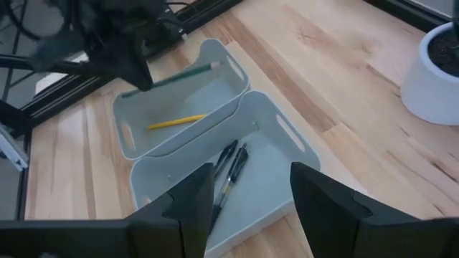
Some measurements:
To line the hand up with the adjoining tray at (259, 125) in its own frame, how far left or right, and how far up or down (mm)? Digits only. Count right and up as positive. (32, -58)
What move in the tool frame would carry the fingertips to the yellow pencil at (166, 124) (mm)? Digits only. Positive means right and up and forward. (-122, -77, 290)
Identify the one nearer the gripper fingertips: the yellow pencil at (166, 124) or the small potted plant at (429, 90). small potted plant
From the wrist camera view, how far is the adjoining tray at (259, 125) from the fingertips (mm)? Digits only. 238
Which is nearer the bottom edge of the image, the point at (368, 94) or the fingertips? the fingertips
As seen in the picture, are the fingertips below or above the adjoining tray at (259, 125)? below
